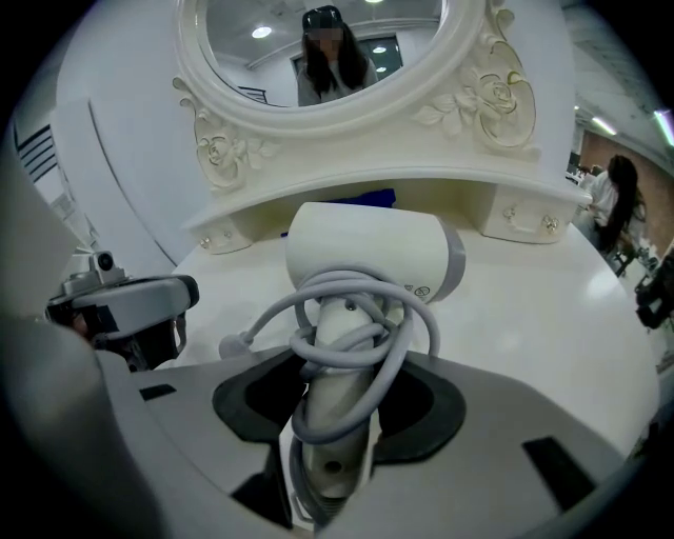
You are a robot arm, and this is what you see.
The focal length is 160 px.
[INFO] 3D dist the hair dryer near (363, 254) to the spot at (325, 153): 9.4 inches
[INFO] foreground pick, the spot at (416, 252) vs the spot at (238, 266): the spot at (416, 252)
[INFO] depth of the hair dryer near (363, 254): 3.6 inches
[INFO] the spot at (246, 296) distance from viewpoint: 7.8 inches
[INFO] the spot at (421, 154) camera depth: 8.0 inches
